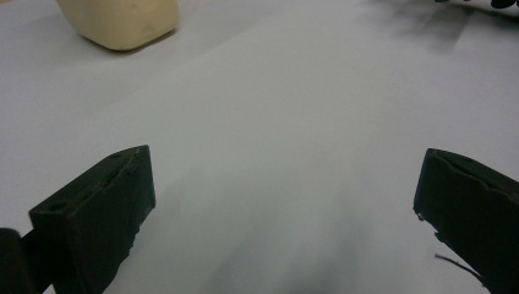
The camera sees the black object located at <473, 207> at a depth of 80 mm.
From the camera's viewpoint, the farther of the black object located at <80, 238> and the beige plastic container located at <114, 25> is the beige plastic container.
